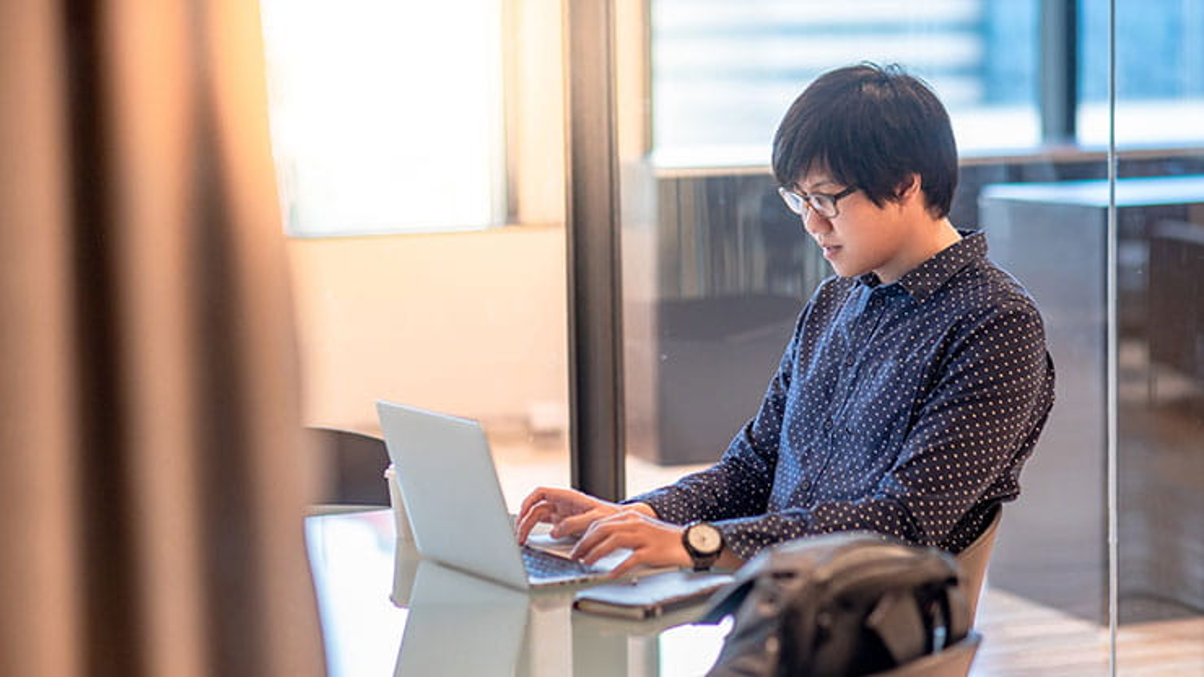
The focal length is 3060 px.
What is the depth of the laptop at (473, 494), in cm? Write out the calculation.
Endpoints: (378, 401), (589, 582)
Actual size: about 31.1 cm
Size in pixels = sqrt((589 - 378)^2 + (582 - 401)^2) = 278 px
Distance from the camera = focal length * actual size / size in pixels = 3060 * 31.1 / 278 = 342.3 cm
